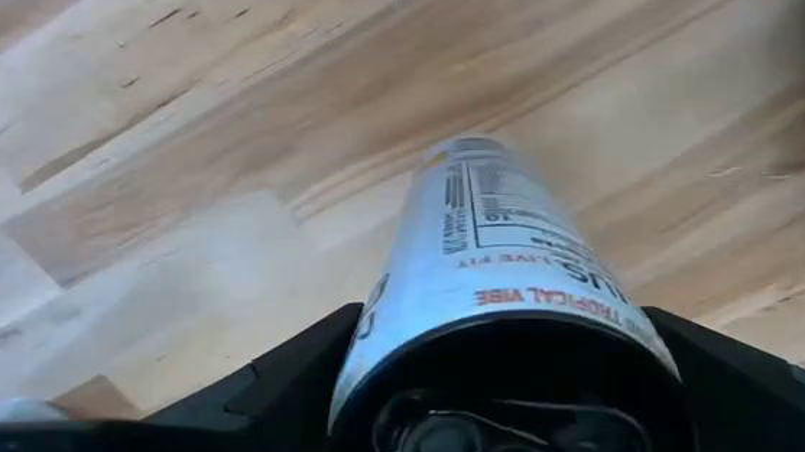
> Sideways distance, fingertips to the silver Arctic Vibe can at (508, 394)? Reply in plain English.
Best guess: 0.2 in left.
